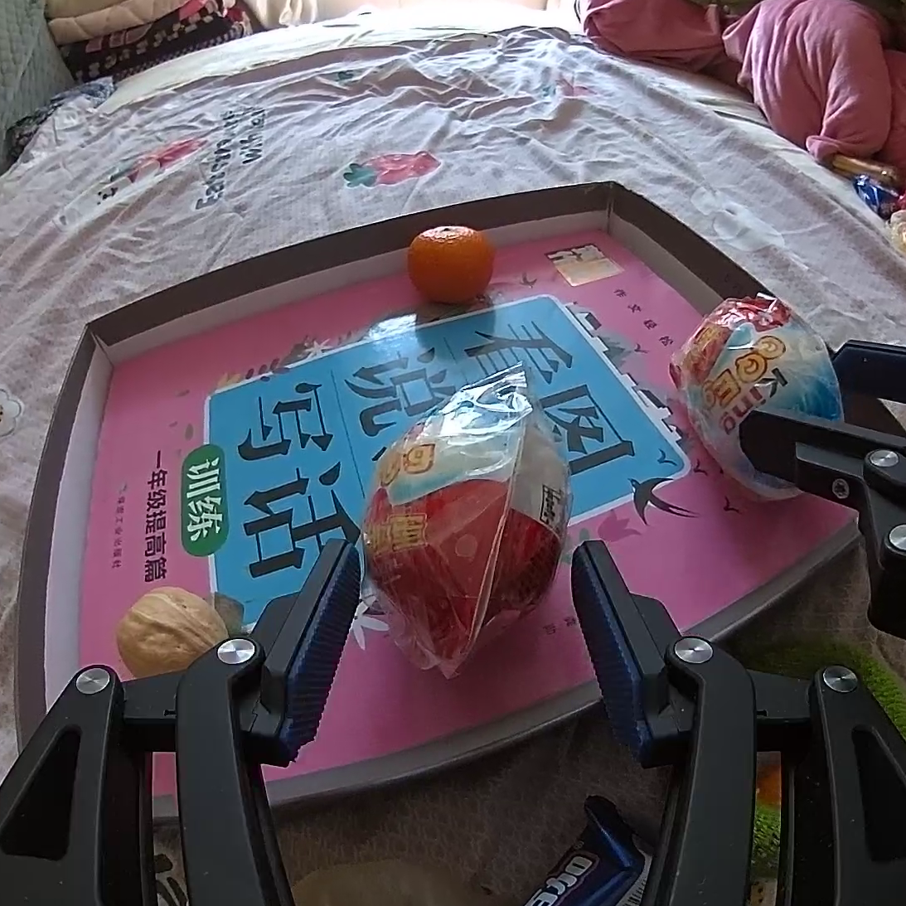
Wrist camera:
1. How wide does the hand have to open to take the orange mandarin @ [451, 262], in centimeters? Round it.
4 centimeters
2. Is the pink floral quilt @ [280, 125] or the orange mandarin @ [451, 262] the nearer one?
The orange mandarin
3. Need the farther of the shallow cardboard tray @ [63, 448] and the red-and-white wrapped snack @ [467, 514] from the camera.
The shallow cardboard tray
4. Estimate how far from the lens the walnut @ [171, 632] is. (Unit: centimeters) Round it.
11 centimeters
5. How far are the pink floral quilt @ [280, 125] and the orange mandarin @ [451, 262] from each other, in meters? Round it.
0.36 meters
